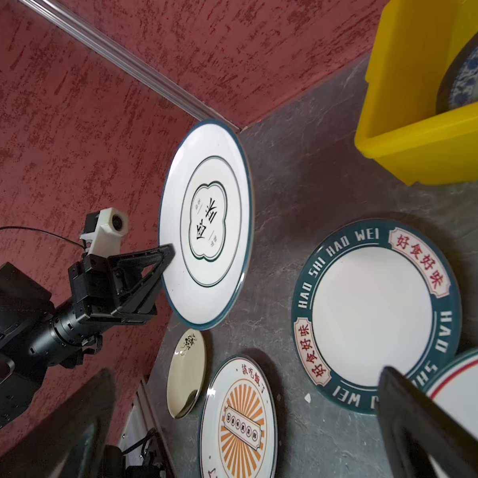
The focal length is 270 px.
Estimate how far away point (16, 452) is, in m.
0.061
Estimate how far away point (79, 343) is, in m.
0.315
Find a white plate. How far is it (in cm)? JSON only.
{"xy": [205, 214], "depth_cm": 26.0}
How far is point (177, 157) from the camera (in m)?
0.297
